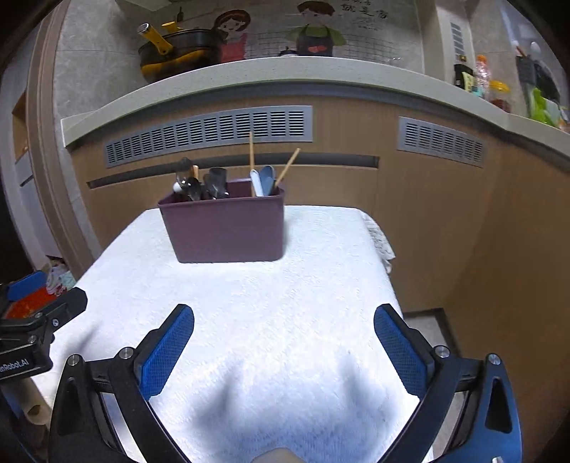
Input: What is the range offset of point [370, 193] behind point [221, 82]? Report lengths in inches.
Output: 5.1 in
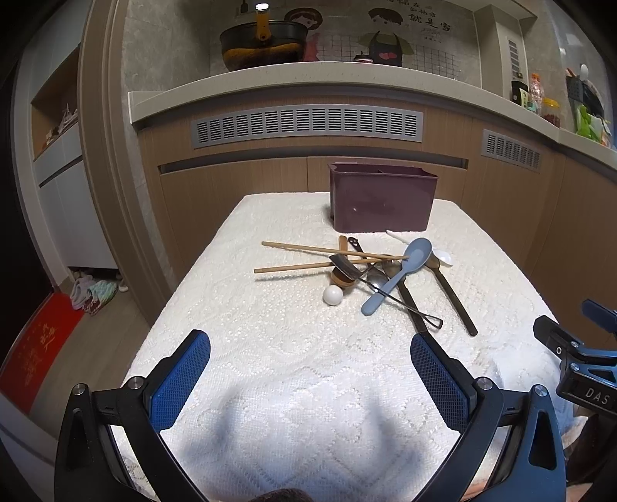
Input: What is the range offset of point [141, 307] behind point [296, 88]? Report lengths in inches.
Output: 10.6 in
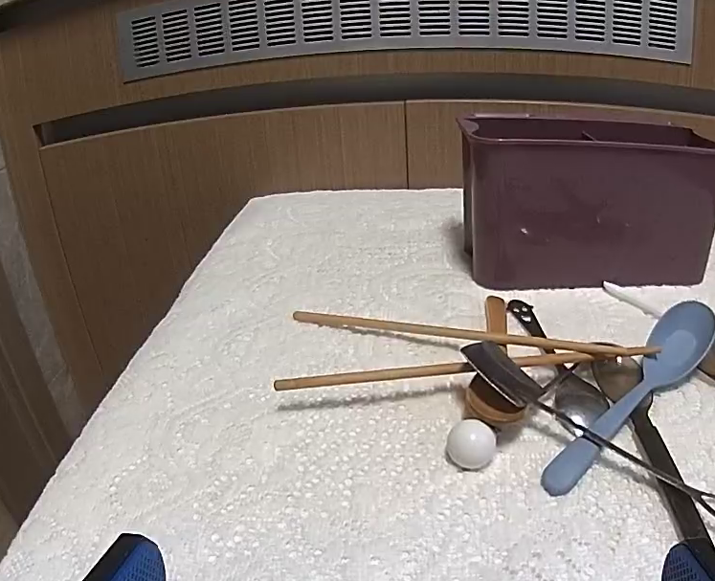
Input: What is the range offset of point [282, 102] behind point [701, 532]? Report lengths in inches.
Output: 15.5 in
